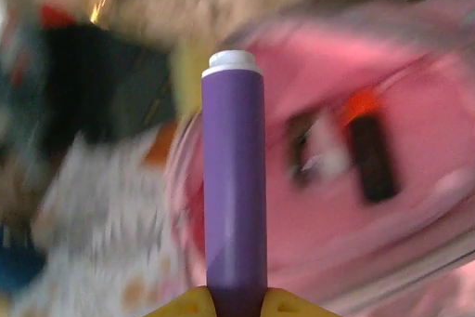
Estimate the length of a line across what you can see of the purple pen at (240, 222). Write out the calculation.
True size ≈ 1.4 cm
Opposite edges: (205, 223), (265, 222)
Size in pixels = √((265 − 205)² + (223 − 222)²) = 60 px
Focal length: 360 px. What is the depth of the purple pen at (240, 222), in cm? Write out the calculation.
Distance = focal length × true size / size in pixels = 360 × 1.4 / 60 = 8.4 cm
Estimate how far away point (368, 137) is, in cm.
24.6
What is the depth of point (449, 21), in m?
0.353
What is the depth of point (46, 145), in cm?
16.0
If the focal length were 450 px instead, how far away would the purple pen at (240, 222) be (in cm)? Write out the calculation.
Distance = focal length × true size / size in pixels = 450 × 1.4 / 60 = 10.5 cm
